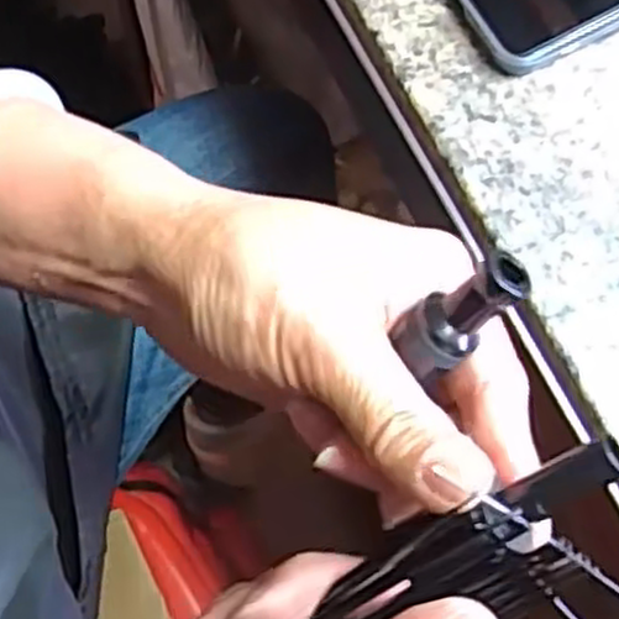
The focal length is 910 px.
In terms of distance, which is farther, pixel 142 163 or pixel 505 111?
pixel 505 111

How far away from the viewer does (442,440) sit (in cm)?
21.8

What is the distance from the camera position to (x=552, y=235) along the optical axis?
0.31 meters

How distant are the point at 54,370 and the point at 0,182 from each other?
0.19 m

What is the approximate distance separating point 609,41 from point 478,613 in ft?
0.73

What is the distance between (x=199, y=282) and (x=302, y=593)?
8.0 centimetres

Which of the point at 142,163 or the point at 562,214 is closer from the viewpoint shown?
the point at 142,163

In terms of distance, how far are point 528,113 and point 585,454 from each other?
0.398 ft

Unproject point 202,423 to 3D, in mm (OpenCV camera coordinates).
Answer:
(-100, 104, 868)

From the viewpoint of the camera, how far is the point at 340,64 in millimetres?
900

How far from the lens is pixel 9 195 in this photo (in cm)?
25.1

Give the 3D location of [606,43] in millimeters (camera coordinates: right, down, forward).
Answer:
(113, -101, 336)

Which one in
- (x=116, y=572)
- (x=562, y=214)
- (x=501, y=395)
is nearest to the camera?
(x=501, y=395)

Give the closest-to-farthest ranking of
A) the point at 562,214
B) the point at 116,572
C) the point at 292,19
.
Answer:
the point at 562,214 → the point at 116,572 → the point at 292,19

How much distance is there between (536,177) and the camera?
317 millimetres

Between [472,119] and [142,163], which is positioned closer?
[142,163]

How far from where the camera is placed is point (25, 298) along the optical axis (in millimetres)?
428

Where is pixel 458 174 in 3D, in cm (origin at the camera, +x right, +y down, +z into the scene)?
(5.3, -4.8, 31.8)

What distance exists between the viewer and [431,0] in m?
0.34

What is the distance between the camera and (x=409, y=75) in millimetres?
328

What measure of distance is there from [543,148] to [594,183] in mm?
22

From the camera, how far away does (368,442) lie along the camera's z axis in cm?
22.3

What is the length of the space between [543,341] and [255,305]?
119mm
